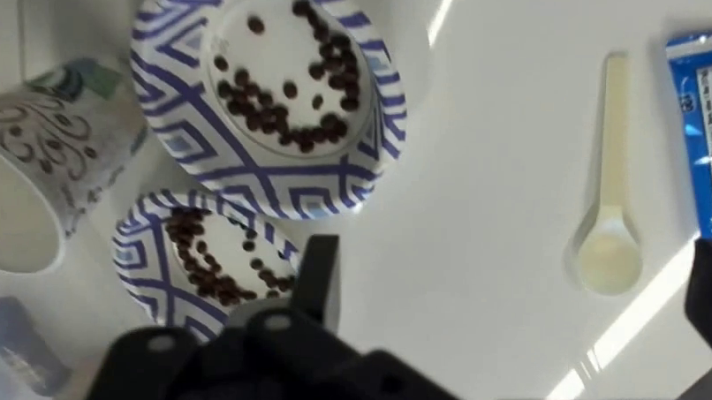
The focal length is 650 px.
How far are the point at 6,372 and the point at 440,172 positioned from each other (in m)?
0.402

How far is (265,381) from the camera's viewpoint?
112 millimetres

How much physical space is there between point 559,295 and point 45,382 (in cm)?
43.1

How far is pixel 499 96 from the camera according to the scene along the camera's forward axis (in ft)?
1.111

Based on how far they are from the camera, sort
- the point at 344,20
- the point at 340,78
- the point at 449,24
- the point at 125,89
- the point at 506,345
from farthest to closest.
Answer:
the point at 506,345
the point at 125,89
the point at 340,78
the point at 449,24
the point at 344,20

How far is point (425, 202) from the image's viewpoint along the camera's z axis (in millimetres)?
393

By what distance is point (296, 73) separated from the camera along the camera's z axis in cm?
36.4

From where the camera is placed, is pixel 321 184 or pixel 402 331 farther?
pixel 402 331

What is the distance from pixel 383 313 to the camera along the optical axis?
1.506 feet

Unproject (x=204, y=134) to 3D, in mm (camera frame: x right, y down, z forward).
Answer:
(-88, -38, 384)

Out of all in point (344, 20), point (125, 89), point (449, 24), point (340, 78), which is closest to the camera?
point (344, 20)

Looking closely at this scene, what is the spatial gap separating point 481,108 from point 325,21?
0.311 ft

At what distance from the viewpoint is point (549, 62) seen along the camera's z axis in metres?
0.320

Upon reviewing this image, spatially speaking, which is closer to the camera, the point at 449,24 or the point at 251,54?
the point at 449,24

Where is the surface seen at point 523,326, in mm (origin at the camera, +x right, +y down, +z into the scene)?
(112, 84, 427)

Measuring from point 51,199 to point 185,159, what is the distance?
82 millimetres

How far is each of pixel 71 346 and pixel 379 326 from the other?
0.284 m

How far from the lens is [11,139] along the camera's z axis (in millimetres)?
313

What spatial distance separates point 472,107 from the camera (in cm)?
34.7

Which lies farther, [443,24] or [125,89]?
[125,89]

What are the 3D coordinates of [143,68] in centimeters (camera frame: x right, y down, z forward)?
(-11.2, -7.0, 34.9)

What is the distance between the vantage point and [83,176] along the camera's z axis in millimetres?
340

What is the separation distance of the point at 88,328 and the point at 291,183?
27.7 cm
